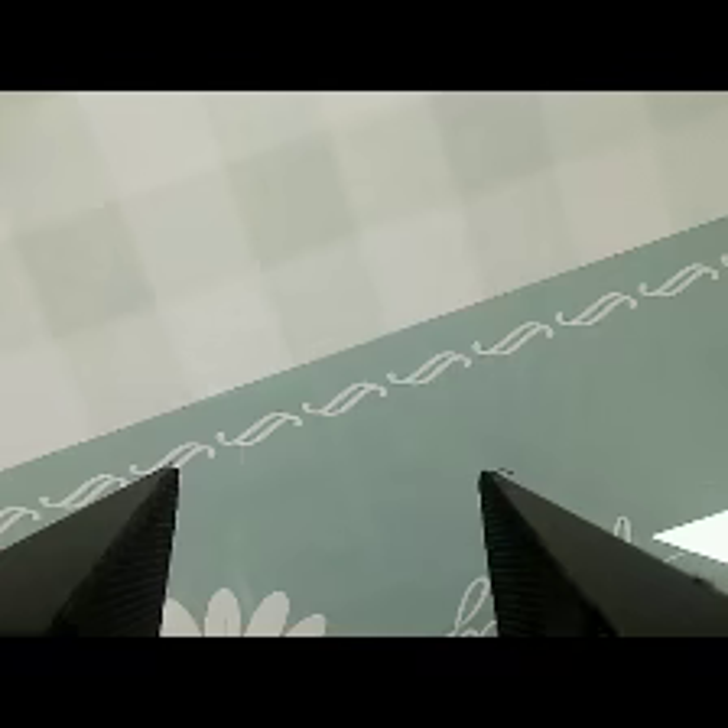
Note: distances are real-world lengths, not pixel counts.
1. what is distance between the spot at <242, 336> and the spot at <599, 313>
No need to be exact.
Approx. 14 cm.
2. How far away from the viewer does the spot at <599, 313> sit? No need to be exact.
Approx. 31 cm.
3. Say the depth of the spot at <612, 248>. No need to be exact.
Approx. 30 cm.
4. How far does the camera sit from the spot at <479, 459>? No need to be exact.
Approx. 31 cm.
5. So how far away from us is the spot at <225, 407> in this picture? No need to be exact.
Approx. 29 cm.
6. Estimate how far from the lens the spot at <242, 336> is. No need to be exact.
Approx. 29 cm.
